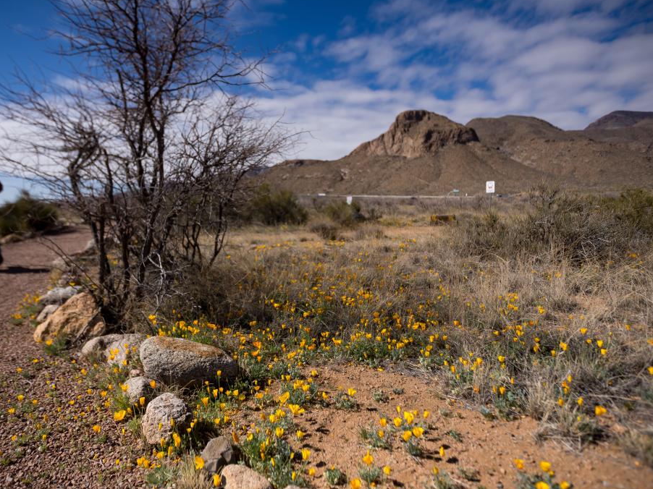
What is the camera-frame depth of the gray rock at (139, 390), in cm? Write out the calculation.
Edges: (124, 393), (151, 381)
Real size parallel to the image plane: about 22.2 cm
Size in pixels = sqrt((151 - 124)^2 + (393 - 381)^2) = 30 px
Focal length: about 350 px
Depth = focal length * real size / size in pixels = 350 * 22.2 / 30 = 259.0 cm
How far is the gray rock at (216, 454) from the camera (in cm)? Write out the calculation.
Edges: (203, 466), (234, 447)
Real size parallel to the image plane: about 21.5 cm
Size in pixels = sqrt((234 - 203)^2 + (466 - 447)^2) = 36 px
Depth = focal length * real size / size in pixels = 350 * 21.5 / 36 = 209.0 cm
